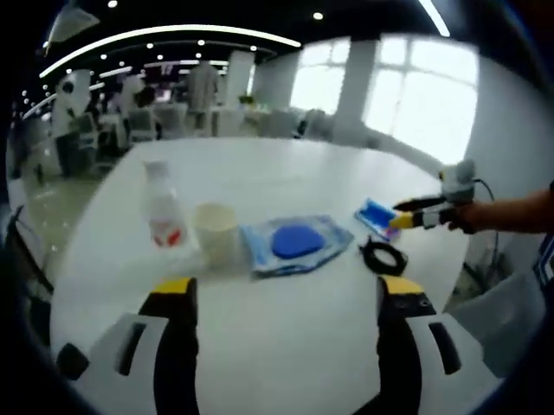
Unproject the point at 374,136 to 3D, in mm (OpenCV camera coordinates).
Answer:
(1425, -1057, 2504)

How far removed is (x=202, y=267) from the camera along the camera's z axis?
0.263 meters

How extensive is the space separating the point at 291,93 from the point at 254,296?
4968 millimetres

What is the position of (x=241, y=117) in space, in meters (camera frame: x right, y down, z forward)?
(-0.730, -1.519, 2.932)

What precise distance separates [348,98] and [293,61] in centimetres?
242.4

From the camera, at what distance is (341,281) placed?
0.936 feet

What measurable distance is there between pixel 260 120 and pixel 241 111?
571 millimetres

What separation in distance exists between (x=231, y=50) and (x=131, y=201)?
6002 millimetres

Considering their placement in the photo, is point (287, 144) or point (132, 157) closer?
point (132, 157)

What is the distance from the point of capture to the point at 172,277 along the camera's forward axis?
0.757 ft

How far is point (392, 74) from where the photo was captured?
75.26 inches

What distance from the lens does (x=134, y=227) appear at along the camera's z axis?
0.288m

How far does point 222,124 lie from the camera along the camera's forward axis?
2823 mm

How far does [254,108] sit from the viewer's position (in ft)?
10.214

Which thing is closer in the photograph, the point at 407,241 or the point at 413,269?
the point at 413,269

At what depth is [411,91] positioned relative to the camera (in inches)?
68.82

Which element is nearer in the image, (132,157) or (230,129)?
(132,157)

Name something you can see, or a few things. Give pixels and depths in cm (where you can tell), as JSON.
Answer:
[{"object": "cup", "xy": [215, 231], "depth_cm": 22.6}, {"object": "white worktop", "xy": [286, 363]}, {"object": "bottle", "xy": [160, 206], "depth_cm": 18.4}, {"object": "blue disc", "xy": [294, 243], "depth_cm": 33.5}]
